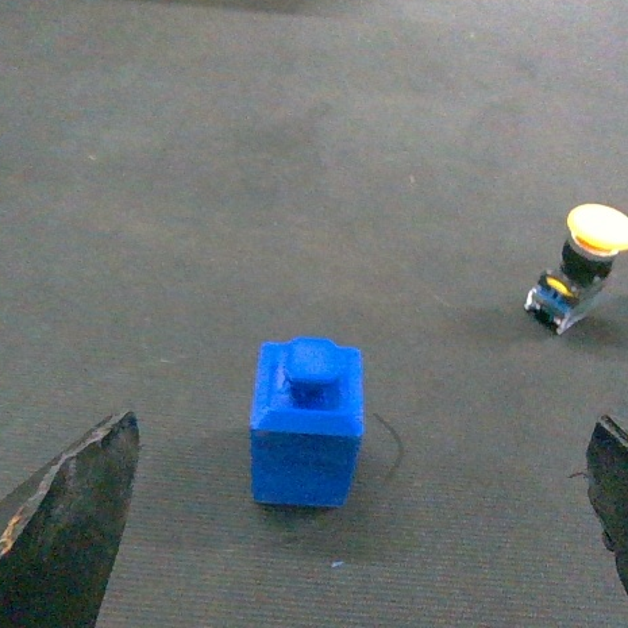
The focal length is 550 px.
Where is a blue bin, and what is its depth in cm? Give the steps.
Pixel: (308, 397)
Edge pixels: (250, 422), (363, 422)
Apparent size = 363 - 250 = 113 px
True size ≈ 4.5 cm
Distance = focal length · true size / apparent size = 550 · 4.5 / 113 = 21.9 cm
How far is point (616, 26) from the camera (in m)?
0.89
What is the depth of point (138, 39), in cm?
68.8
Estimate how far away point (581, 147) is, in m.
0.57
